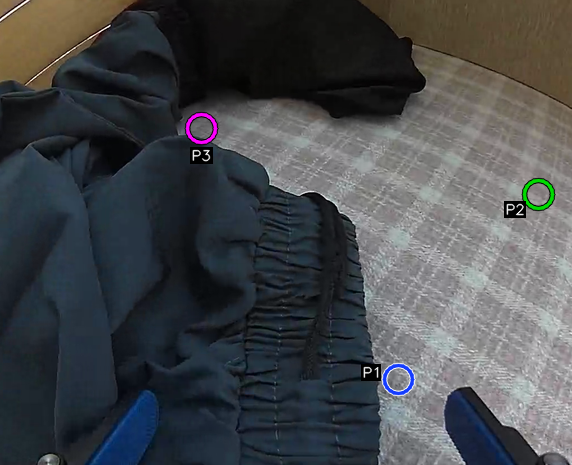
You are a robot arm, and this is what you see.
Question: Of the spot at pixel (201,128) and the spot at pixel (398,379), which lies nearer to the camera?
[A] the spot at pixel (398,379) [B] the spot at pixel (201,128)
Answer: [A]

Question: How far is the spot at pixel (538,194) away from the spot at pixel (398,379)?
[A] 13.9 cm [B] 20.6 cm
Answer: [A]

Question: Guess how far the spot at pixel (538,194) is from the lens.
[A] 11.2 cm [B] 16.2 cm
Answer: [B]

